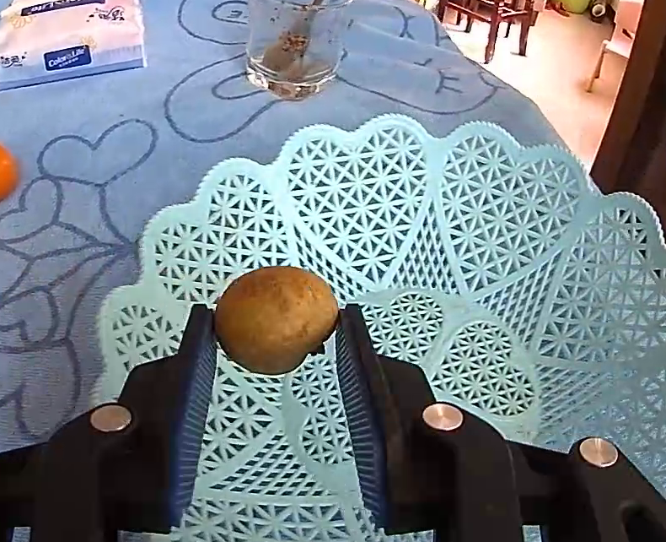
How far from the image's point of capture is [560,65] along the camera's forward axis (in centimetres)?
255.6

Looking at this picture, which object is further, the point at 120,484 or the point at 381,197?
the point at 381,197

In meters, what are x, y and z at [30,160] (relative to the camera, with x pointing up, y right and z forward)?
(0.063, -0.184, 0.274)

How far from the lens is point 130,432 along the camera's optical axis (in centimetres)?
7.6

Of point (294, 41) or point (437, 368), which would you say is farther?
point (294, 41)

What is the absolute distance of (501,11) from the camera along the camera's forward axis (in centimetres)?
224.6

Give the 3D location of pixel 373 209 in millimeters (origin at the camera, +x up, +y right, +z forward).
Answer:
(28, 19, 237)

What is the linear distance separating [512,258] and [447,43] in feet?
0.977

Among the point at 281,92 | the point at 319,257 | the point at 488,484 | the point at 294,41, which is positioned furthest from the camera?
the point at 281,92

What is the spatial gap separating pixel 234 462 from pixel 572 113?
2409 mm

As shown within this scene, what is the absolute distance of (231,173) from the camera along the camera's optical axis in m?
0.209

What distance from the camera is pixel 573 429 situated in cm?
17.8

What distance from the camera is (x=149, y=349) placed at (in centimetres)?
16.8

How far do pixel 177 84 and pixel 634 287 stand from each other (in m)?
0.318

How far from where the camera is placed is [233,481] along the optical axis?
0.162 meters

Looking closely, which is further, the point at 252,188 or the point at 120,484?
the point at 252,188

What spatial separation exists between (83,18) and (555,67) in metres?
2.759

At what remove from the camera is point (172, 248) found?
19.0 cm

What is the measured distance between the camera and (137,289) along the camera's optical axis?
17.4 cm

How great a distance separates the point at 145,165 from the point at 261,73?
123 millimetres

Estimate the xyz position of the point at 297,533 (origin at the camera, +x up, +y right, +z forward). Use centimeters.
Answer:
(-8.5, -0.9, 15.3)

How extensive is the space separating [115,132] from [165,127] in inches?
1.28

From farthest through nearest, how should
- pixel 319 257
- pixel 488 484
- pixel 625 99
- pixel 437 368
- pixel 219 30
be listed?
pixel 625 99
pixel 219 30
pixel 319 257
pixel 437 368
pixel 488 484
